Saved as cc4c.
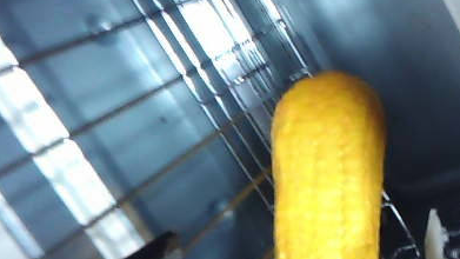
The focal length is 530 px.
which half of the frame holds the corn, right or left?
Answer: right
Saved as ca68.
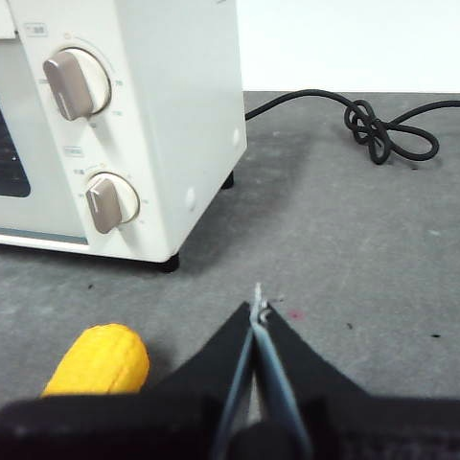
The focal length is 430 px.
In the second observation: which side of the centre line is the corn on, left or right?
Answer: left
